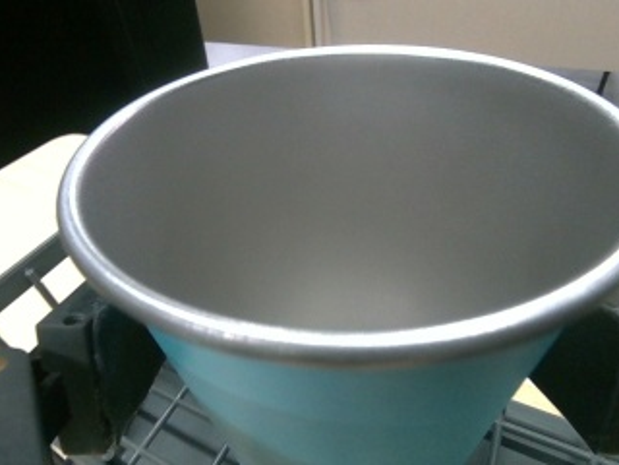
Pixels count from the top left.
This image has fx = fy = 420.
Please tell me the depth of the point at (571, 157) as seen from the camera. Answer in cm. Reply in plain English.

Approximately 7.3 cm.

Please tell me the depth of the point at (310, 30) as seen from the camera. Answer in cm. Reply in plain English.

Approximately 137.4 cm.

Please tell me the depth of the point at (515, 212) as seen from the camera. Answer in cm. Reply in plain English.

Approximately 8.7 cm.

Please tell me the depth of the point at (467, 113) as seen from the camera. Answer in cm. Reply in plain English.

Approximately 9.1 cm.

